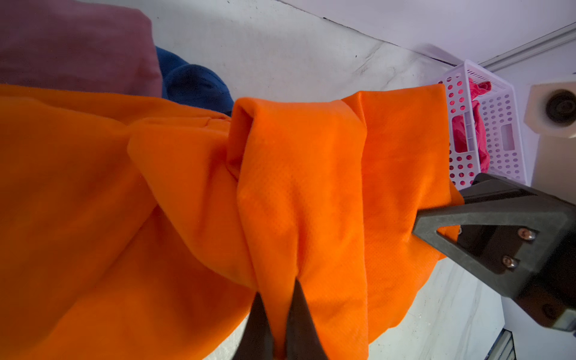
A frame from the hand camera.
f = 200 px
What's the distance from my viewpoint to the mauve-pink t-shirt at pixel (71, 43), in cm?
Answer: 11.3 cm.
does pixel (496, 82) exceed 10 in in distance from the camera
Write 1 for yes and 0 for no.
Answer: 1
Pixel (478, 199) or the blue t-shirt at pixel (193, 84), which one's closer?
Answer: Pixel (478, 199).
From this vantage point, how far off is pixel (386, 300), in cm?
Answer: 14.8 cm.
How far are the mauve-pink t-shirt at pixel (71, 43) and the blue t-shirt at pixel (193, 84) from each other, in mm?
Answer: 80 mm.
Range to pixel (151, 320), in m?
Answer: 0.103 m.
